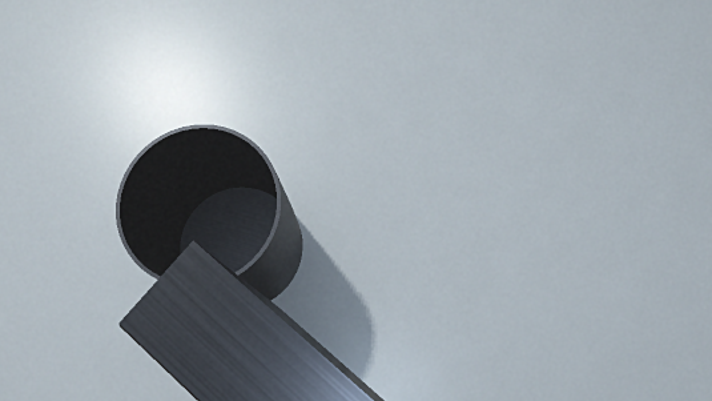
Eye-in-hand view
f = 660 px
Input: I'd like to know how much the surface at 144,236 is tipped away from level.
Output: 90°
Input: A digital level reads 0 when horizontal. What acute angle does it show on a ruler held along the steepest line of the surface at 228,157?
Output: 89°
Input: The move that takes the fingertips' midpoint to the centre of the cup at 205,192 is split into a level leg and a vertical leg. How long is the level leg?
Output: 9.0cm
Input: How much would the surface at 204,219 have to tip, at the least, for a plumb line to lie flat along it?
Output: 90°
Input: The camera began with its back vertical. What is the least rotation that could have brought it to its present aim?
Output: 74°
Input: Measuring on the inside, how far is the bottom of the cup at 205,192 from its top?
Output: 6.5cm
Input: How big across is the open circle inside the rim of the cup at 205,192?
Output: 5.3cm
